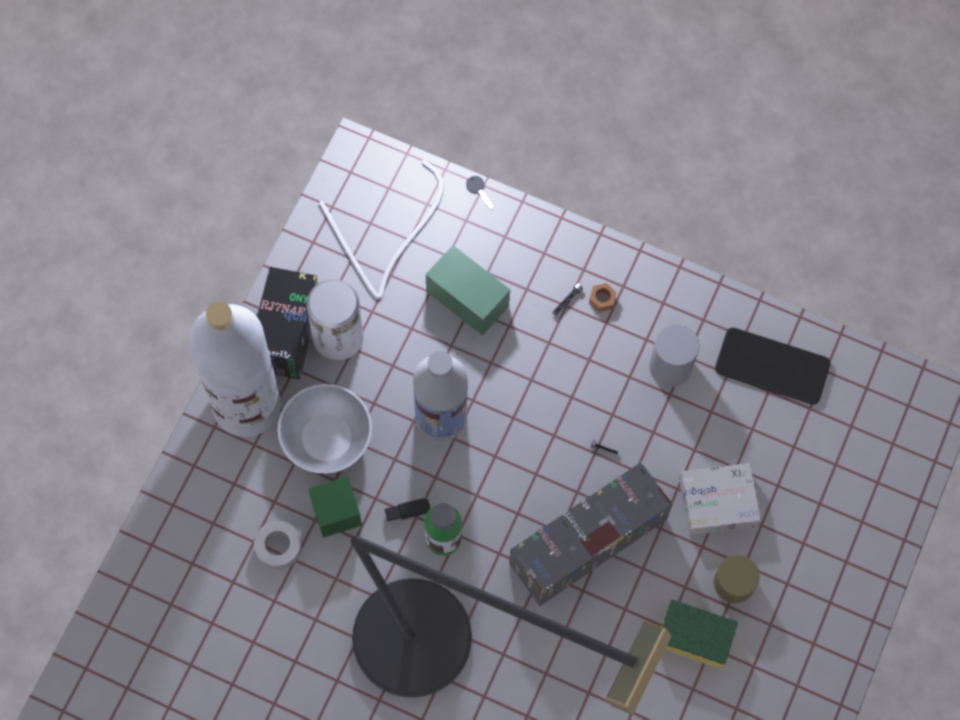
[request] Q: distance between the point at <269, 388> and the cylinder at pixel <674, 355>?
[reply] 0.51 m
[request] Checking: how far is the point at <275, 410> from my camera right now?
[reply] 2.43 m.
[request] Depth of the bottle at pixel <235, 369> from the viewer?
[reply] Close to 2.23 m.
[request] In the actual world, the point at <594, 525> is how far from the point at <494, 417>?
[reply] 0.21 m or so.
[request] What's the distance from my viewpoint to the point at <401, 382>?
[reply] Looks like 2.48 m.
